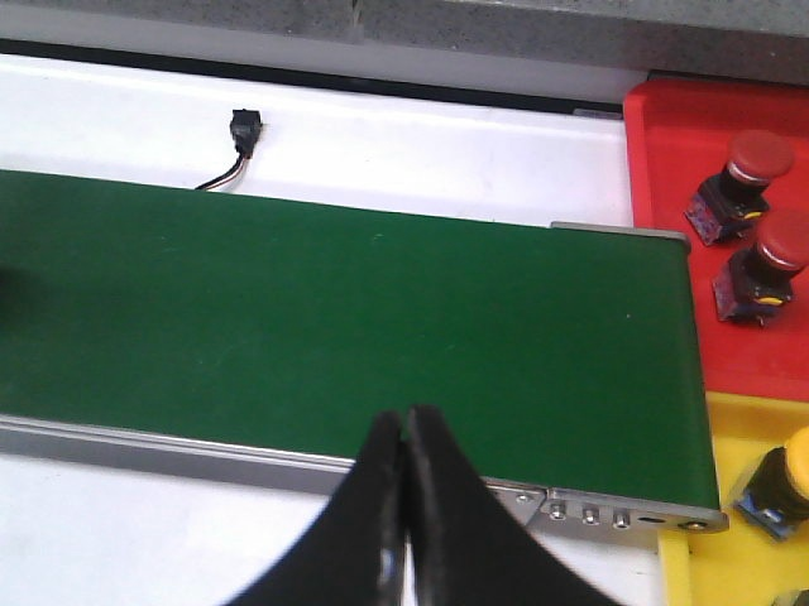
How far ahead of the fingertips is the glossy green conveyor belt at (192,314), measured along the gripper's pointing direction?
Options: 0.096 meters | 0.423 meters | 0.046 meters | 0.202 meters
0.202 meters

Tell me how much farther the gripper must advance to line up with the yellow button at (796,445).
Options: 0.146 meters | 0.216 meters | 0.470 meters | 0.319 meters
0.146 meters

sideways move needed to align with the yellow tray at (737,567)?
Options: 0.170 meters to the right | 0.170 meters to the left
0.170 meters to the right

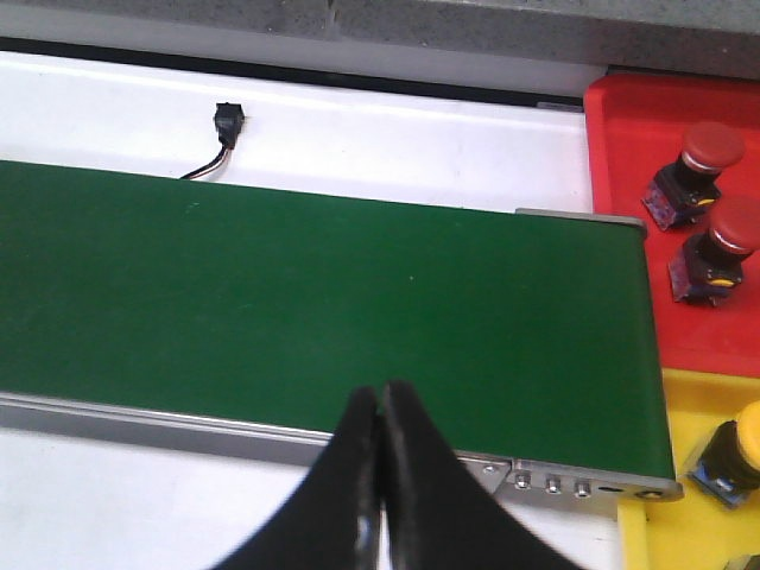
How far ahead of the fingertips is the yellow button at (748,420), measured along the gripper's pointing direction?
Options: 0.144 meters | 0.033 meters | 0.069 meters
0.144 meters

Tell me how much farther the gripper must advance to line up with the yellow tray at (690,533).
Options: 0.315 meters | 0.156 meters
0.156 meters

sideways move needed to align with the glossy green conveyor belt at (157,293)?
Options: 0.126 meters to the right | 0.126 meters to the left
0.126 meters to the left

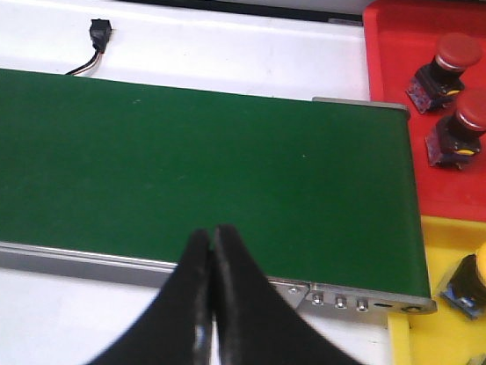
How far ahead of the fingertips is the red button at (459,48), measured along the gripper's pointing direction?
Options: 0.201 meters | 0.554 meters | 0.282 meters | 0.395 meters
0.282 meters

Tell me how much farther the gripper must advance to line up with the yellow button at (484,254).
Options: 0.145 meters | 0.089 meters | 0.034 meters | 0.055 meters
0.145 meters

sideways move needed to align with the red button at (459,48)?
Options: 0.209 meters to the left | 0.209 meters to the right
0.209 meters to the right

